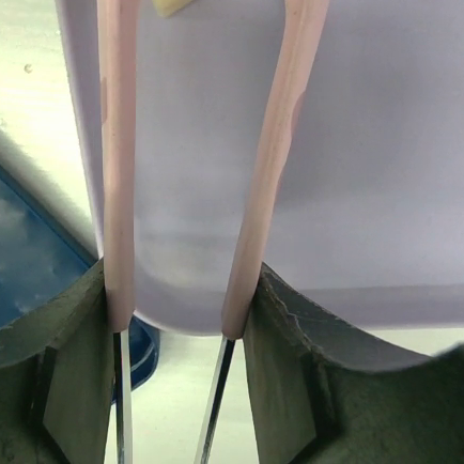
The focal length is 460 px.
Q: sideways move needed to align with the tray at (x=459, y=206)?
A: Right by 9.7 centimetres
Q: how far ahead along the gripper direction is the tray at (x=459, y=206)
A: Around 2.0 centimetres
